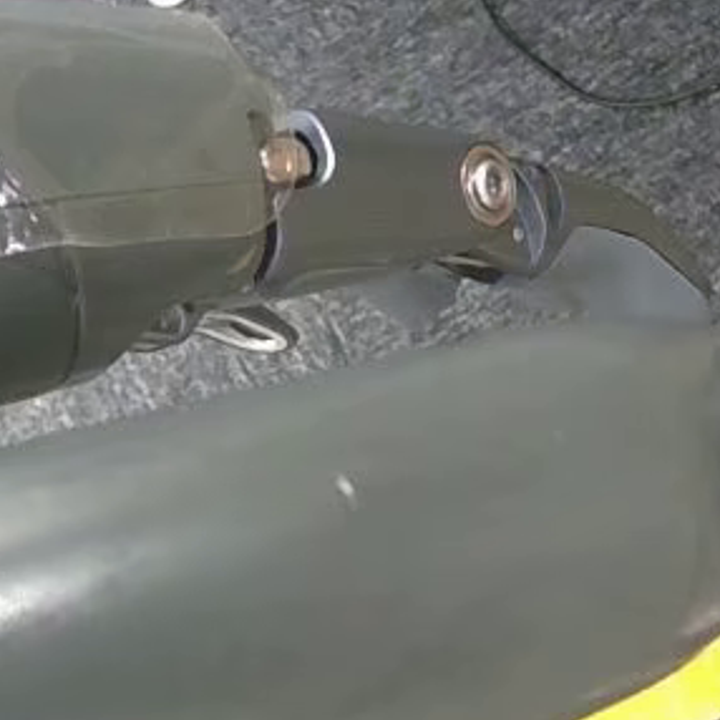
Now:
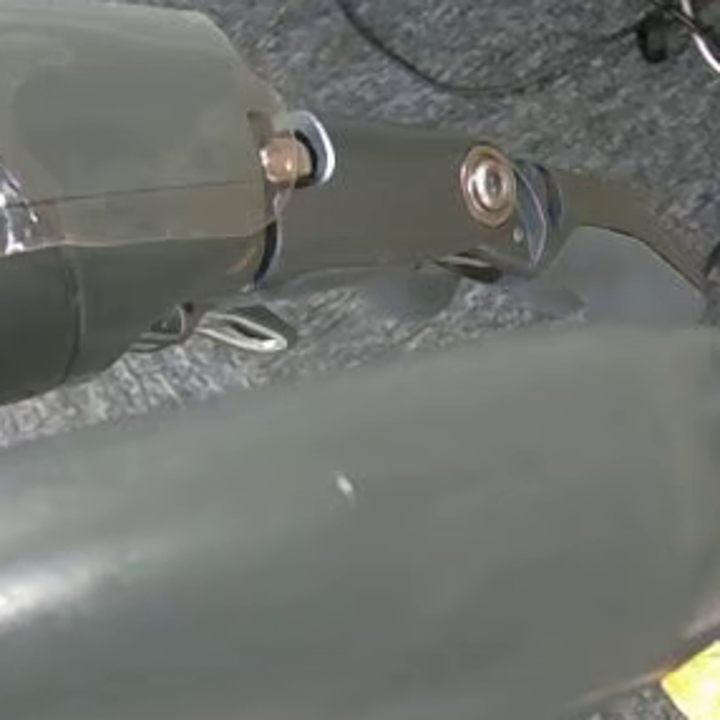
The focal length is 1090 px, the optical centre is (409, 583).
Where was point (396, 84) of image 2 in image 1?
[540, 91]
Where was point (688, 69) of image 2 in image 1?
out of view
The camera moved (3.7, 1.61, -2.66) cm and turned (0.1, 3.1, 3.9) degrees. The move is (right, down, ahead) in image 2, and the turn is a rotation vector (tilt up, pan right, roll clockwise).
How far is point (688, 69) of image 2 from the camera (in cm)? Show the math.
Match in image 1: out of view, so can't triangulate
Estimated depth ≈ 72.7 cm
